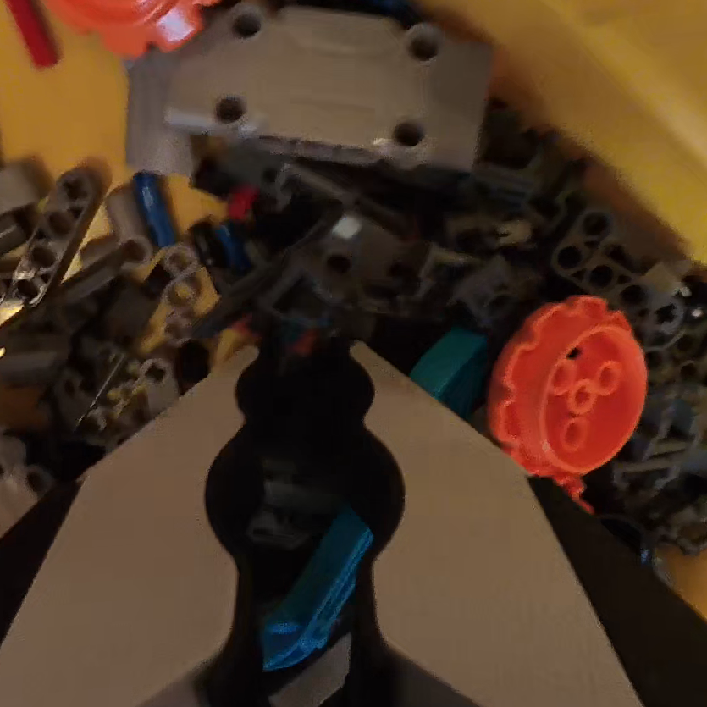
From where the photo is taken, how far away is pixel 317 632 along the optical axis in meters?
0.141

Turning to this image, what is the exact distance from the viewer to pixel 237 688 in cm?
7.0

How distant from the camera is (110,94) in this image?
0.142 metres

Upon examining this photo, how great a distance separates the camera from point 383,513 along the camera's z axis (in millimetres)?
103

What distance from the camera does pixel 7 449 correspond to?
0.141 meters

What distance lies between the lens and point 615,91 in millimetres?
114

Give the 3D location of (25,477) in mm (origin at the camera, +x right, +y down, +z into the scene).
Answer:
(-72, 28, 142)

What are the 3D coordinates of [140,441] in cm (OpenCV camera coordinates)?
(-3.3, 1.4, 10.1)

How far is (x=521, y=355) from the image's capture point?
143 millimetres

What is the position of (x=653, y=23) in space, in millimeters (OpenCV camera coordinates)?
(38, -42, 95)

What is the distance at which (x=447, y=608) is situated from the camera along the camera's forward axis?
7.5 cm

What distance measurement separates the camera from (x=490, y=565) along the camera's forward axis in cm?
8.1
